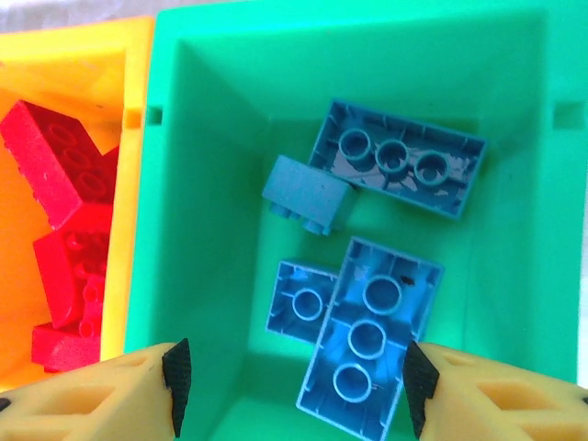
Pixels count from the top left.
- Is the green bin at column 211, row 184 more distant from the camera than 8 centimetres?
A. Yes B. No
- A
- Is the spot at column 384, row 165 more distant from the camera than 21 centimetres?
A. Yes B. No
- B
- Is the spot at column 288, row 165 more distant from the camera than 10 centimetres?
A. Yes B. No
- A
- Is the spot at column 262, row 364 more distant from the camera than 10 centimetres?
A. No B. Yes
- B
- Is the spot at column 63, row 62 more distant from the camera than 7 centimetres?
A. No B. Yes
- B
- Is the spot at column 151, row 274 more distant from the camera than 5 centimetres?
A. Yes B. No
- A
